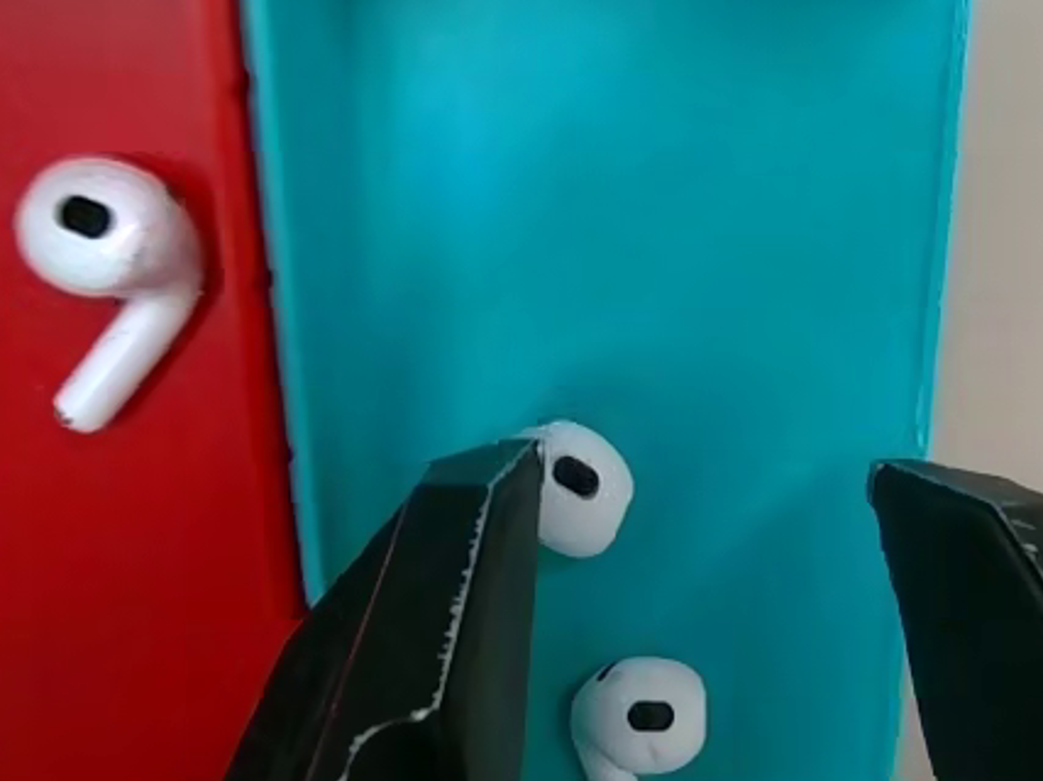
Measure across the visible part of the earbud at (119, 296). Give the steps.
Physical span ≈ 2.6 cm
Edge pixels: (88, 157), (139, 383)
Apparent span = √((139 − 88)² + (383 − 157)²) = 232 px
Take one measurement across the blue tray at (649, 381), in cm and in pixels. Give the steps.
Physical span ≈ 7.5 cm
Edge pixels: (284, 381), (931, 381)
Apparent span = 931 − 284 = 647 px
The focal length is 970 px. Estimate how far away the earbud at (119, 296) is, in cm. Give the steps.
Distance from the camera = focal length × physical span ÷ apparent span = 970 × 2.6 ÷ 232 = 10.9 cm
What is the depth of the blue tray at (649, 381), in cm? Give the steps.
Distance from the camera = focal length × physical span ÷ apparent span = 970 × 7.5 ÷ 647 = 11.2 cm
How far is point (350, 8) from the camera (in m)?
0.10
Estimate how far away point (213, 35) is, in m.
0.09
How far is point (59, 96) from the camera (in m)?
0.10
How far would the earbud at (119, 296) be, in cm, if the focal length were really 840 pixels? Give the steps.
Distance from the camera = focal length × physical span ÷ apparent span = 840 × 2.6 ÷ 232 = 9.4 cm
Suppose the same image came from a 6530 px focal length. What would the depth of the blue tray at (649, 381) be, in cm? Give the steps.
Distance from the camera = focal length × physical span ÷ apparent span = 6530 × 7.5 ÷ 647 = 75.7 cm
